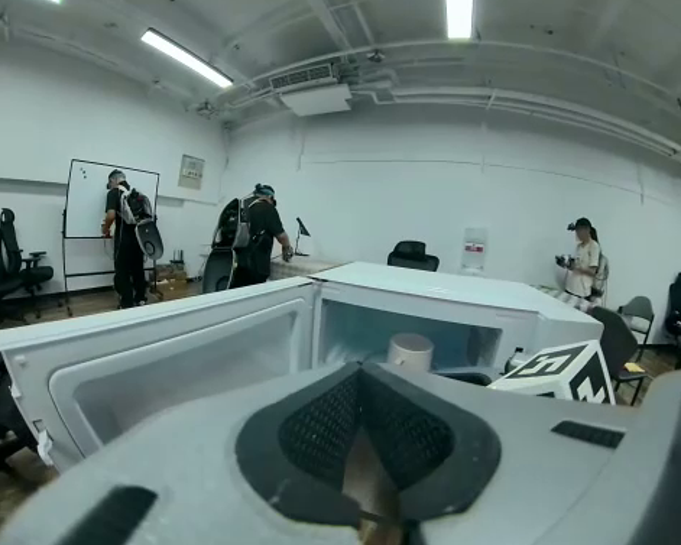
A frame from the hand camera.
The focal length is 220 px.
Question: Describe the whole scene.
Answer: A gripper with dark, textured jaws faces an open white appliance with a pale cylinder inside, and a black-and-white patterned cube sits beside it. Behind it, three people wearing head-mounted gear stand around a white room, one of them at a whiteboard. There are also several chairs, and bright strip lights hang from the ceiling.

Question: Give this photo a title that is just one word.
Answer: Workroom

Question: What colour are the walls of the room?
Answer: The walls are white.

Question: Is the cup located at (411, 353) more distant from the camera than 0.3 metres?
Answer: Yep.

